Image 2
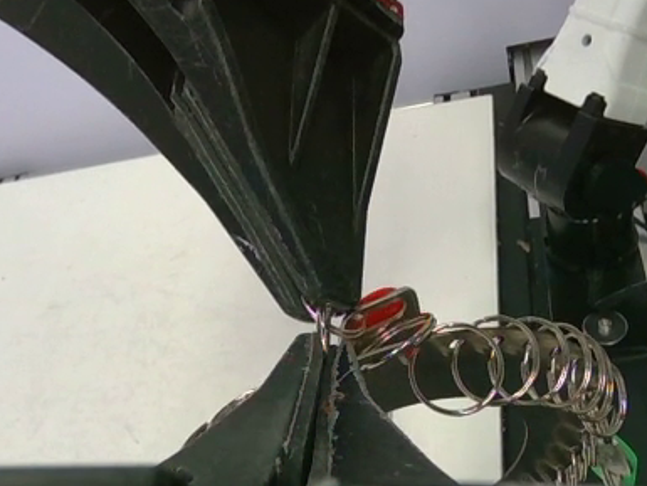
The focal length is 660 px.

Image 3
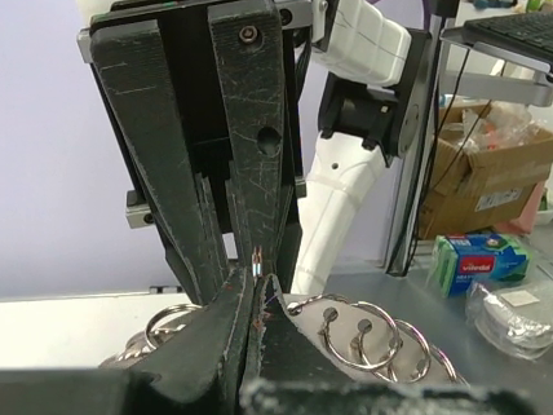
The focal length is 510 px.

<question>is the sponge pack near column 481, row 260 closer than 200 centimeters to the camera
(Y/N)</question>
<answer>Y</answer>
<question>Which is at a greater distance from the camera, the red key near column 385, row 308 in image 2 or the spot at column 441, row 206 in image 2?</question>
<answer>spot at column 441, row 206 in image 2</answer>
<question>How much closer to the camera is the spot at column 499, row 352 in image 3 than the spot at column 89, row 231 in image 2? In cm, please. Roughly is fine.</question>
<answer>11</answer>
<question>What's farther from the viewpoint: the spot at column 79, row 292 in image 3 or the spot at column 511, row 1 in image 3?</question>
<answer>spot at column 511, row 1 in image 3</answer>
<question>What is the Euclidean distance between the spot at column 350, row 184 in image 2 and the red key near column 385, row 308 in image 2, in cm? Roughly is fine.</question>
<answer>4</answer>
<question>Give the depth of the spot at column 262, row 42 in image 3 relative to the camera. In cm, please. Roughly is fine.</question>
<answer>16</answer>
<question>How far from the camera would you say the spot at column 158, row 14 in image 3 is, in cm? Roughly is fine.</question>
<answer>16</answer>
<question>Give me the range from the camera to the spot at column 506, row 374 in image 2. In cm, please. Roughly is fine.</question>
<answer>15</answer>
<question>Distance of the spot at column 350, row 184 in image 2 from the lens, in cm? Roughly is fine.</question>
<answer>17</answer>
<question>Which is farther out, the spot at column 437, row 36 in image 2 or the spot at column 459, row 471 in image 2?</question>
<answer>spot at column 437, row 36 in image 2</answer>
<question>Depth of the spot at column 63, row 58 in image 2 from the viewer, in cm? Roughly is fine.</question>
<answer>18</answer>
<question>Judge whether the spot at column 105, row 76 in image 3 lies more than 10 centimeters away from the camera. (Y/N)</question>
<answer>Y</answer>
